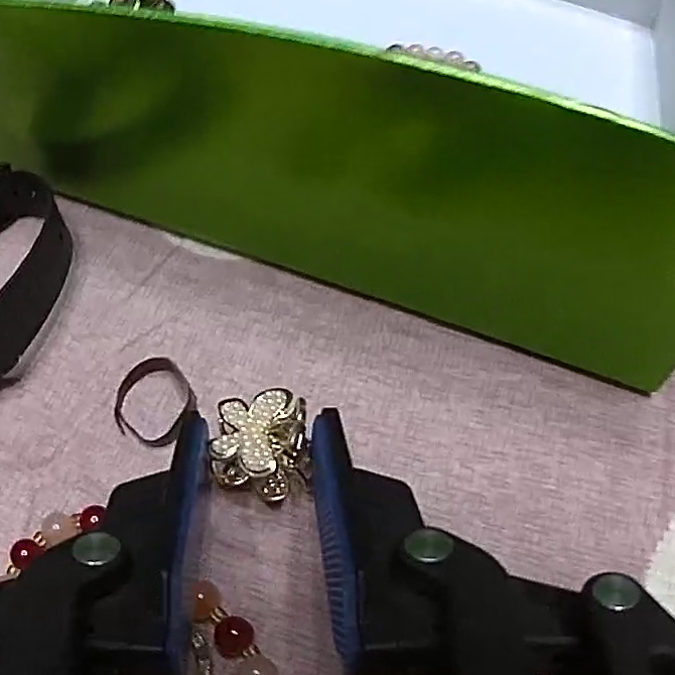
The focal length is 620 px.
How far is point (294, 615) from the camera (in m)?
0.114
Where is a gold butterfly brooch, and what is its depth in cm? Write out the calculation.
Position in the image: (264, 444)
Endpoints: (258, 392), (258, 497)
Apparent size = 497 - 392 = 105 px
Physical size ≈ 2.3 cm
Depth = focal length × physical size / apparent size = 620 × 2.3 / 105 = 13.6 cm
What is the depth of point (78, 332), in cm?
16.2
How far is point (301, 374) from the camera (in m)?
0.150
